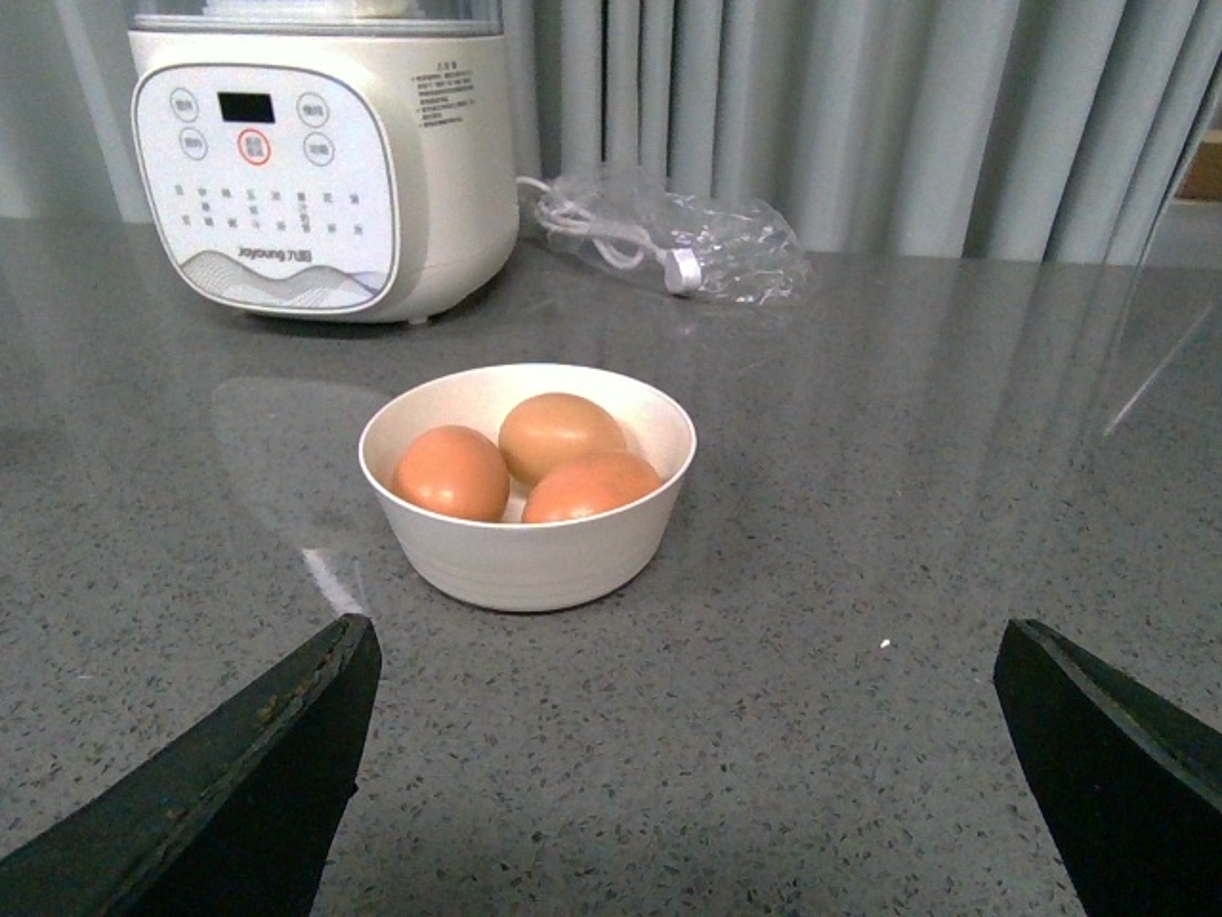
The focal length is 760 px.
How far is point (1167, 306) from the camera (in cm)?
55.1
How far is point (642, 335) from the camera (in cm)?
48.3
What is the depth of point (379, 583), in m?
0.271
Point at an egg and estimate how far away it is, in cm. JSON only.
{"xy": [451, 472], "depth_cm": 25.9}
